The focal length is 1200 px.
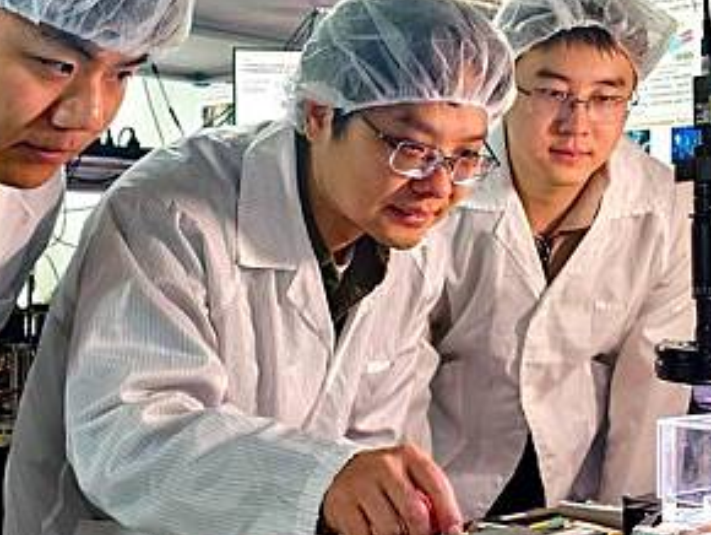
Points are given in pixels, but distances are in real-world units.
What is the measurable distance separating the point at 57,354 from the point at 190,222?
259 millimetres

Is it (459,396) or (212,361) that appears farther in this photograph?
(459,396)

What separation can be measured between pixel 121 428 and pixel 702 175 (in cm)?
72

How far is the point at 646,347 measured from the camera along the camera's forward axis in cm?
203

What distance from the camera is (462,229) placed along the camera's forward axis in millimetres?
1992

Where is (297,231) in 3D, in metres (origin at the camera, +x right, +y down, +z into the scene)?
(-0.08, -0.05, 1.63)

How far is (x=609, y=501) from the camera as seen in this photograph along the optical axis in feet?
6.31

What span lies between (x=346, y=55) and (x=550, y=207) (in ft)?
1.99

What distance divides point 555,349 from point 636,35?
55cm

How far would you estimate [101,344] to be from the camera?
4.58ft

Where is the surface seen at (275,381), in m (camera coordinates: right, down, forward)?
(-0.11, 0.15, 1.60)

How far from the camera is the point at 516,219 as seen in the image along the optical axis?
202cm

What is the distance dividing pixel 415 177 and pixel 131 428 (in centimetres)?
50

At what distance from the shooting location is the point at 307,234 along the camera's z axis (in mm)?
1646

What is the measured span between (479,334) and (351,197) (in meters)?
0.46

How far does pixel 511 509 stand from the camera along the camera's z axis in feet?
6.32

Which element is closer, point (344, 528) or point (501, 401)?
point (344, 528)

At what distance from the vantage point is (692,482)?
1.43 m

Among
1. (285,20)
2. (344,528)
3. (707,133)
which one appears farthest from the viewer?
(285,20)

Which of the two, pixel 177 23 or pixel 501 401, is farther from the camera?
pixel 501 401

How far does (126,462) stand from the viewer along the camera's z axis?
132 cm

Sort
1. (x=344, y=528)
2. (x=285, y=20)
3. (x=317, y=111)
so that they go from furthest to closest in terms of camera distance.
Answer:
1. (x=285, y=20)
2. (x=317, y=111)
3. (x=344, y=528)

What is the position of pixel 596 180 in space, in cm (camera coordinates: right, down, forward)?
(43, -15, 212)
